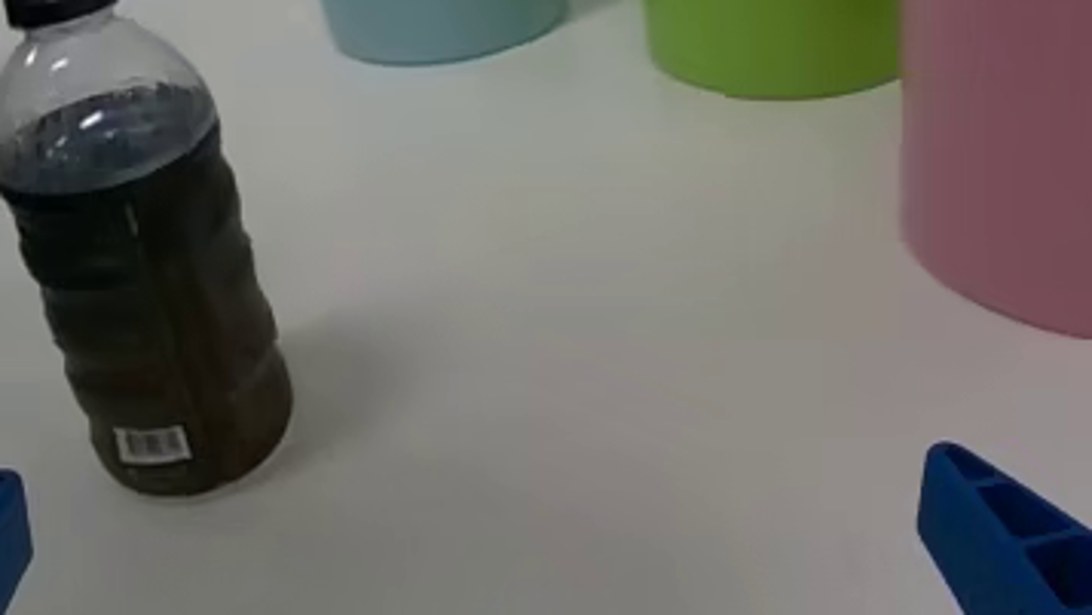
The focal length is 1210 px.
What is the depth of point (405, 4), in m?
0.668
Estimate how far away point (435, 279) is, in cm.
48.9
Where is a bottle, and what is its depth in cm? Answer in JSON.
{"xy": [139, 258], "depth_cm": 35.0}
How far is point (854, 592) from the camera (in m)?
0.326
